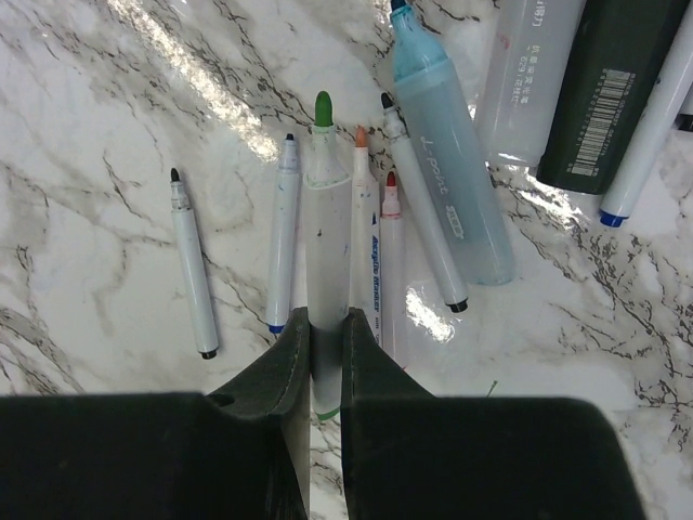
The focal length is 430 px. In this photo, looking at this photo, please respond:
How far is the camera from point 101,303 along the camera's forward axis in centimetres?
20.9

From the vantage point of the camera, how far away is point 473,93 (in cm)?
14.9

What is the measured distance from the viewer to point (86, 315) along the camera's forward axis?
0.213 meters

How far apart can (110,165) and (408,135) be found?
0.127 metres

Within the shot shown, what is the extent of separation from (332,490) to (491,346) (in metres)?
0.120

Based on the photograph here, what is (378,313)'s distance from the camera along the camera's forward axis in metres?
0.178

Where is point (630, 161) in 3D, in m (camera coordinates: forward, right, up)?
(0.139, 0.093, 0.033)

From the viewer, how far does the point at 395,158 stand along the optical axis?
0.514 ft

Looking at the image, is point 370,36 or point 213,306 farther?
point 213,306

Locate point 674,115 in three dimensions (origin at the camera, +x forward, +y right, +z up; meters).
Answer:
(0.131, 0.101, 0.046)

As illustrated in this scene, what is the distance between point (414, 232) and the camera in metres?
0.171

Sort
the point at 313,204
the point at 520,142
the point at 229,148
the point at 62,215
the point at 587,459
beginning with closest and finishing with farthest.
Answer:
the point at 587,459
the point at 313,204
the point at 520,142
the point at 229,148
the point at 62,215

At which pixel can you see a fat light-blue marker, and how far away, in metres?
[444, 163], 0.143 metres

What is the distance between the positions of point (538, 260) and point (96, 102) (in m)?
0.190

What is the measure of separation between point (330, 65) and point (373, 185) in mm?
46

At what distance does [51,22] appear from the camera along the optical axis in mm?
164

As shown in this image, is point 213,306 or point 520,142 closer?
point 520,142

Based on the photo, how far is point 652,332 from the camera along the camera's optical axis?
0.554 ft

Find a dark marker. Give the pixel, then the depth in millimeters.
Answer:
[606, 98], 131 millimeters
